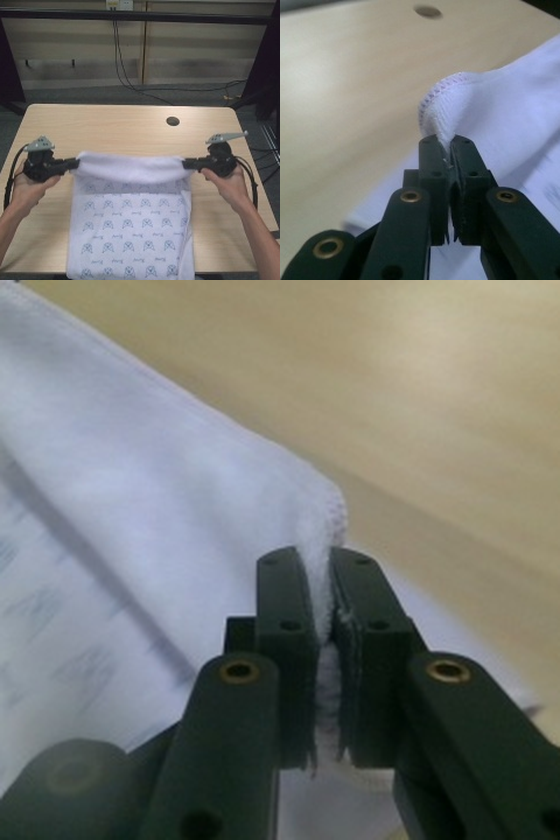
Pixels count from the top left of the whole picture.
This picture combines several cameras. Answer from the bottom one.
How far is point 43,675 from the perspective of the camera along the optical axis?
0.758 feet

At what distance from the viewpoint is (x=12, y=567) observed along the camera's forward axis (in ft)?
0.903

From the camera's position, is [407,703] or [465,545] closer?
[407,703]

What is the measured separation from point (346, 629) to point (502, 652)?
13.5 cm

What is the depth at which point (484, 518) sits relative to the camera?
0.232 m

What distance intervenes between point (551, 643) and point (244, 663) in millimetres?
165

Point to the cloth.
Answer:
[122,479]

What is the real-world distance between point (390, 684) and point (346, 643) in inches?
0.43

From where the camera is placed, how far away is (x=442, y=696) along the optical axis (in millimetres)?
66

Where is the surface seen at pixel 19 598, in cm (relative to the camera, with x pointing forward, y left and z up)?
(26.2, 13.7, -2.0)

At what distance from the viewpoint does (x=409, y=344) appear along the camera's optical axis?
0.311 metres

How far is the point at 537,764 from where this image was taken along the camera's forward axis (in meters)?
0.054

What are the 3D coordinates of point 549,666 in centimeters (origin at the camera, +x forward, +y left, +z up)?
(19.1, -10.1, -4.0)

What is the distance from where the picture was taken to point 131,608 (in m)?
0.239

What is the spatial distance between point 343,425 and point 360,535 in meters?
0.076

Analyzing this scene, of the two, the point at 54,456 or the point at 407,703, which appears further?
the point at 54,456

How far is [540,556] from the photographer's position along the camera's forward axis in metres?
0.216

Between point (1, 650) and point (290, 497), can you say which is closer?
point (290, 497)
